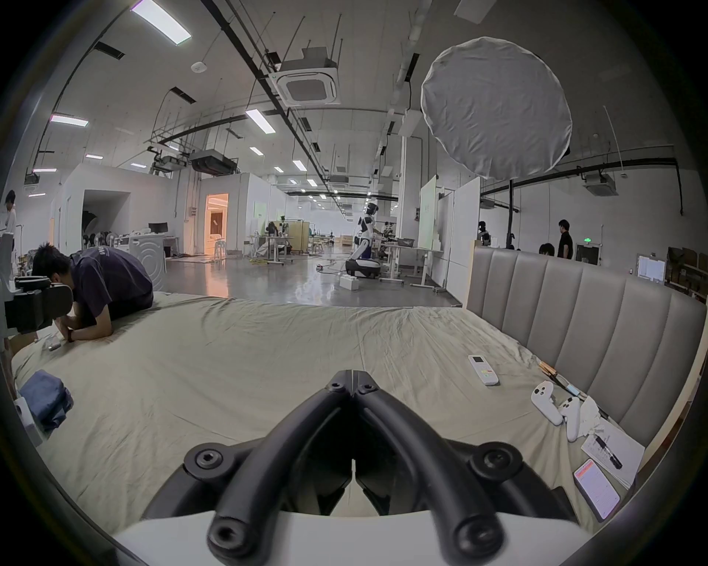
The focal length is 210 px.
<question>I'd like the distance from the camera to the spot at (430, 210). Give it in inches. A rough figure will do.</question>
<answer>147 in</answer>
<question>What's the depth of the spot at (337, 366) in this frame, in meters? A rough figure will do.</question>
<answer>0.52 m</answer>
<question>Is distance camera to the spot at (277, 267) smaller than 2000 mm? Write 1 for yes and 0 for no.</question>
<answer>0</answer>
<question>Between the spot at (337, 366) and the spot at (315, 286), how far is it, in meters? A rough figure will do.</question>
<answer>2.99 m</answer>
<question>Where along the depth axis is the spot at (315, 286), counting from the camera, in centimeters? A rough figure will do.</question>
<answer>345 cm</answer>
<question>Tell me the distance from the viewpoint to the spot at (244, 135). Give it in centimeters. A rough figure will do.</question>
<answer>544 cm</answer>
